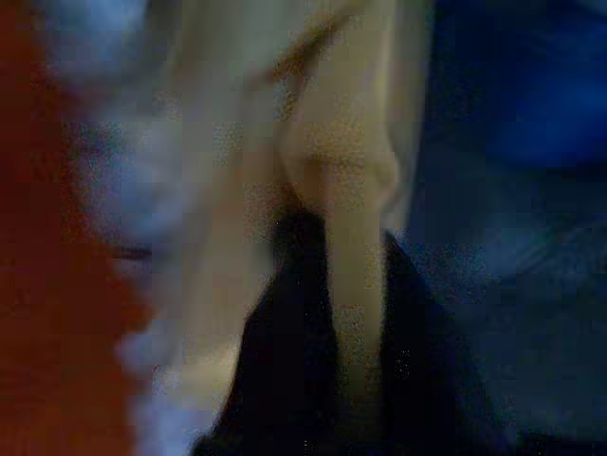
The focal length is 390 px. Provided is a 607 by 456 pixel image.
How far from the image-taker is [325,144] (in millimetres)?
67

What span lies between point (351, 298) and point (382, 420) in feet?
0.06

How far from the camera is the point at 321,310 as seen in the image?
0.06 metres

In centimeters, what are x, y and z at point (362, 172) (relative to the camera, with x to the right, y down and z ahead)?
(1.0, -0.8, 6.3)

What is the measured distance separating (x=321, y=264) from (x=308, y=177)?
18 millimetres

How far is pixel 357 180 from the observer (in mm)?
63

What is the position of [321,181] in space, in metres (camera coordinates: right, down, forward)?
(0.003, -0.007, 0.067)

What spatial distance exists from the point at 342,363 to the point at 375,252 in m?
0.02

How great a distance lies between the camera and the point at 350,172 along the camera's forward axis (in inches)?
2.50

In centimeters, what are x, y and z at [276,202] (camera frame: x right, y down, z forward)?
(-0.6, -0.4, 8.7)

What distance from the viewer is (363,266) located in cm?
6.0

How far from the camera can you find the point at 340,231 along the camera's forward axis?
0.202ft

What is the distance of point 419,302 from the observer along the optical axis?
0.199 feet

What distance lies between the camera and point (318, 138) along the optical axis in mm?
68

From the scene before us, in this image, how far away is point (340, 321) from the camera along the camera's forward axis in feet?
0.19
